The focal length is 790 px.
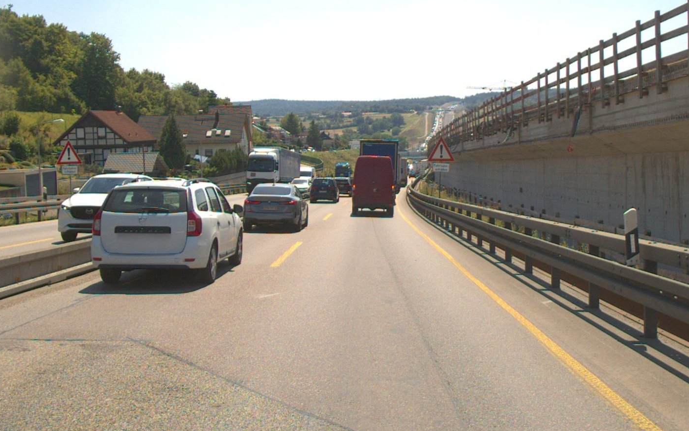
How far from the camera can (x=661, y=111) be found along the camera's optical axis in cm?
1721

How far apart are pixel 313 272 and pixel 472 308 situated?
4.49 meters

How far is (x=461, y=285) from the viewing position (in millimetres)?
12064

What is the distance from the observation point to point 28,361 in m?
6.84

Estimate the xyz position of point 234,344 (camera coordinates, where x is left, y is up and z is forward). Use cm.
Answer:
(104, -116, 758)

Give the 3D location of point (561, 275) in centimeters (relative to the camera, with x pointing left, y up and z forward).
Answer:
(-336, -88, 1217)

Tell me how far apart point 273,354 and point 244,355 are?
27 centimetres

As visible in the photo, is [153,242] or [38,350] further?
[153,242]

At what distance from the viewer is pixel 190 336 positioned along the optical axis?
25.8ft

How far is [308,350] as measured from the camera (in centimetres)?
726

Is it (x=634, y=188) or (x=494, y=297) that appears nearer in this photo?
(x=494, y=297)

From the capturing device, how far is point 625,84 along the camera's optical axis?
1941cm

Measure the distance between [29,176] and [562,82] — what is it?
2176 inches

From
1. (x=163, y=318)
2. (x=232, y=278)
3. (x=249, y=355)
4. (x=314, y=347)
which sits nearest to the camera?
(x=249, y=355)

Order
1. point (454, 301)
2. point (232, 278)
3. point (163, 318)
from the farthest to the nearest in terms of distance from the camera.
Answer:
point (232, 278)
point (454, 301)
point (163, 318)

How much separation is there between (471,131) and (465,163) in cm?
1379

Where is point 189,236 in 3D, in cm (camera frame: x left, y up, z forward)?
(215, -28, 1107)

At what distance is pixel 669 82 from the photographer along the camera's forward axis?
16.8m

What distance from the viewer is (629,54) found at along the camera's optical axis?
738 inches

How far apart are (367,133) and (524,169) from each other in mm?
17622

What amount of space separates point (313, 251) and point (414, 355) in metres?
10.5

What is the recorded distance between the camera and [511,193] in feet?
132

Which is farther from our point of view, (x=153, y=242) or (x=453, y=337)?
(x=153, y=242)
